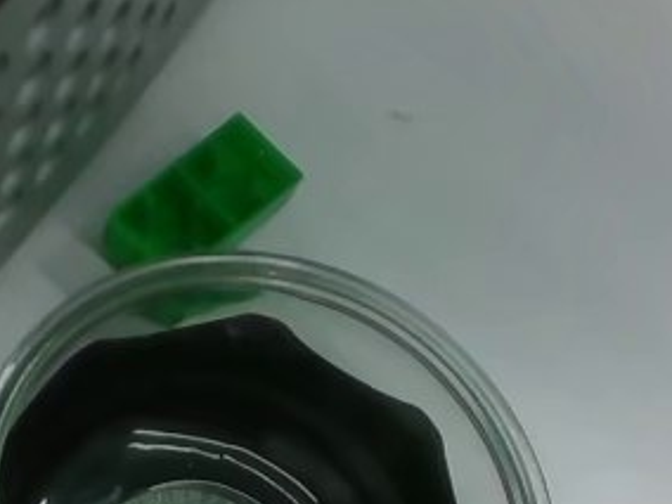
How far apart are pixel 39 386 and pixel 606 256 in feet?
0.409

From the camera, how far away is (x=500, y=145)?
276 millimetres

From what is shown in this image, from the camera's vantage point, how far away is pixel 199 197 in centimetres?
23.8

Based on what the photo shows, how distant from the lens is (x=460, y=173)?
27.0 centimetres

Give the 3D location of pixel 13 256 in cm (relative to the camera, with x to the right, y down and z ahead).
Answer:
(-5.3, 0.0, 23.4)

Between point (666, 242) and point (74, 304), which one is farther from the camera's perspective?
point (666, 242)

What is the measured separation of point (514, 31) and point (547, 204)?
38mm

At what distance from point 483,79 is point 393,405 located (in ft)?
0.314

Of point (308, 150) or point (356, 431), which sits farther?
point (308, 150)

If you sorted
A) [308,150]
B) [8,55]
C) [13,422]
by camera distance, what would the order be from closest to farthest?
[8,55] < [13,422] < [308,150]

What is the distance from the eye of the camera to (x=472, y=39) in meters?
0.286

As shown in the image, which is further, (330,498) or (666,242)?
(666,242)

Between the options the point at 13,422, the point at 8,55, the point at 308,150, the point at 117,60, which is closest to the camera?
the point at 8,55

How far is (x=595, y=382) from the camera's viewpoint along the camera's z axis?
0.258 m

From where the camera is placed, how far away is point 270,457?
21.5cm

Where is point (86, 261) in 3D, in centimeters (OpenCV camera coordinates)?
(-4.1, 0.1, 23.7)

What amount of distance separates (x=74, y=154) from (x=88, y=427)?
1.63 inches

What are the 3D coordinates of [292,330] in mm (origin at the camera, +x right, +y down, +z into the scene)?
(-6, 11, 204)

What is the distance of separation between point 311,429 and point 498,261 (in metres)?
0.066

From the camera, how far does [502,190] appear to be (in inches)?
10.67

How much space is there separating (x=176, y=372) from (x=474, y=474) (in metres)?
0.045

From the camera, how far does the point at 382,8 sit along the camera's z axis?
0.282 m

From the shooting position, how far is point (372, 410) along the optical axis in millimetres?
207
